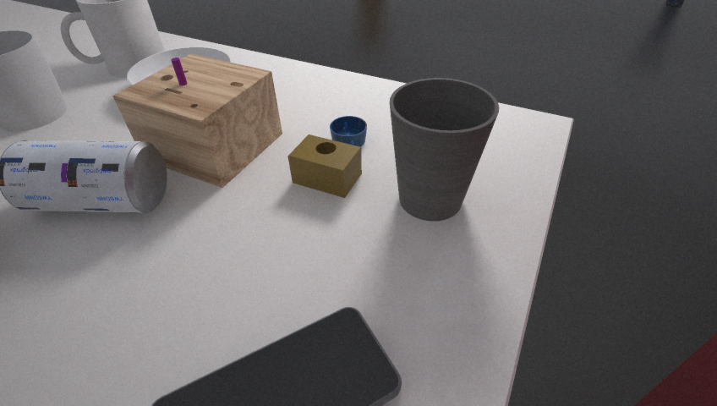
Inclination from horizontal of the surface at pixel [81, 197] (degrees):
84
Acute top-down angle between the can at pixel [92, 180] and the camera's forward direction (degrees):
86
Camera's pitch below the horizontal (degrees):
43
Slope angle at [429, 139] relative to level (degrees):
83
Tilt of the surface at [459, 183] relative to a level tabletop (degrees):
83
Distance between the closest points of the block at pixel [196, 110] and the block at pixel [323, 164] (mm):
59
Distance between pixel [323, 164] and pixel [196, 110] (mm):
127
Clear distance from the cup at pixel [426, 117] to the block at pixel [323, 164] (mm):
43
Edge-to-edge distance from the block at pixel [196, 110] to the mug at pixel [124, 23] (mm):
168
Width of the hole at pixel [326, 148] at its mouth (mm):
21
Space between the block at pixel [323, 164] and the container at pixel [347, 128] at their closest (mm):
29
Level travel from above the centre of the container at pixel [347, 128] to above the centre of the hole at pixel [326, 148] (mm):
66
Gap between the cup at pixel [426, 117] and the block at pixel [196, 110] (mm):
156
